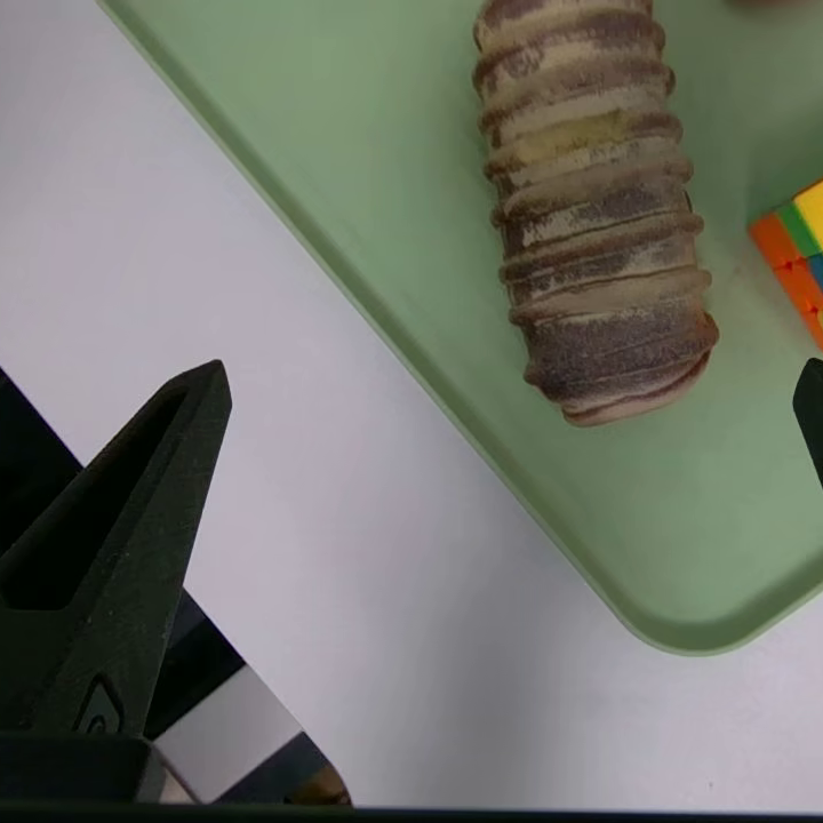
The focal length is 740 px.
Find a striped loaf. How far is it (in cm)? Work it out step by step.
Position in the image: (594, 218)
Endpoints: (493, 220), (685, 190)
Apparent size = √((685 - 493)² + (220 - 190)²) = 194 px
Actual size ≈ 6.3 cm
Distance = focal length × actual size / apparent size = 740 × 6.3 / 194 = 24.0 cm
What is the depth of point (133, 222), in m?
0.31
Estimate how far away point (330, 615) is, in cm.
31.3
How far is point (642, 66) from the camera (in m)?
0.23
